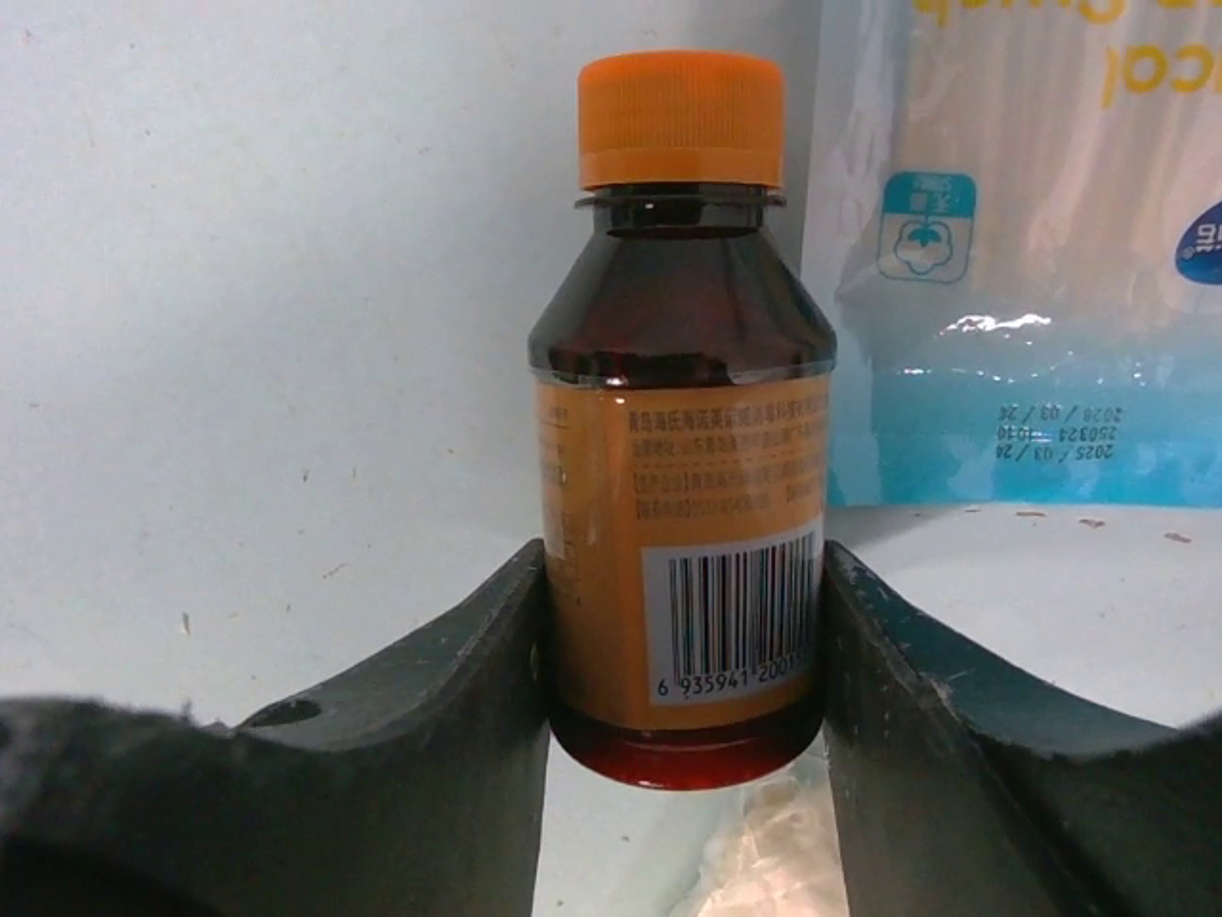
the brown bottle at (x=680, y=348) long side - 9.6cm
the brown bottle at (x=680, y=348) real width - 3.9cm
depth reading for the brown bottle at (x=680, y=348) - 10.2cm
